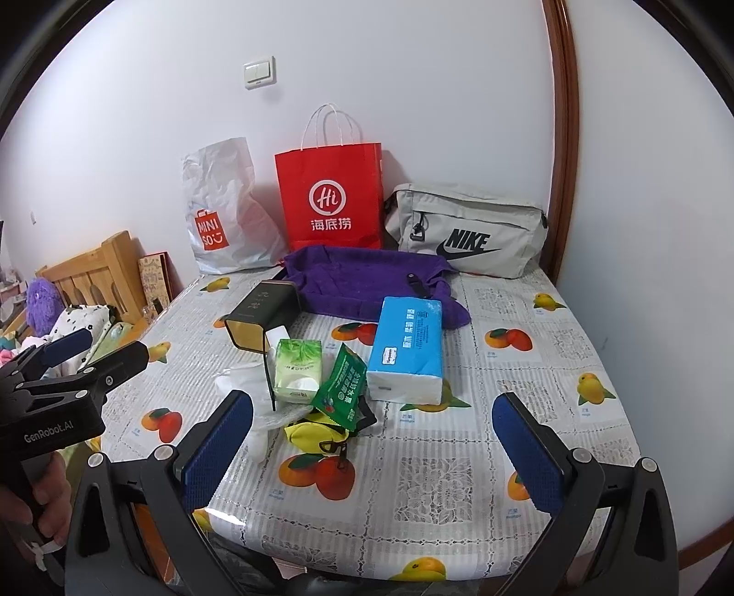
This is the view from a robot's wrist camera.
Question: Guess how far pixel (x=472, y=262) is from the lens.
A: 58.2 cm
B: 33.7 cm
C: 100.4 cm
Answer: A

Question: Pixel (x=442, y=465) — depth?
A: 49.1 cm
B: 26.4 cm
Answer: B

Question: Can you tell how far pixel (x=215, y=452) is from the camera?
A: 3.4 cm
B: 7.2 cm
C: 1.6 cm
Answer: B

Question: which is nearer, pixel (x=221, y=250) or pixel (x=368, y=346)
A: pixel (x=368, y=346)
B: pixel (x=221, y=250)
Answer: A

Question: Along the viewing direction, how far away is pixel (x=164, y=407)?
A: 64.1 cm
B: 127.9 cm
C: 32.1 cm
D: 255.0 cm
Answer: C

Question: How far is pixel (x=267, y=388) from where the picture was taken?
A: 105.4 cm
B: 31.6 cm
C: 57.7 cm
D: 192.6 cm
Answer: B

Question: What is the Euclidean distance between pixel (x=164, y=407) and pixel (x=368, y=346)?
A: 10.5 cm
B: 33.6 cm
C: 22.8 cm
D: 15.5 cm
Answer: B

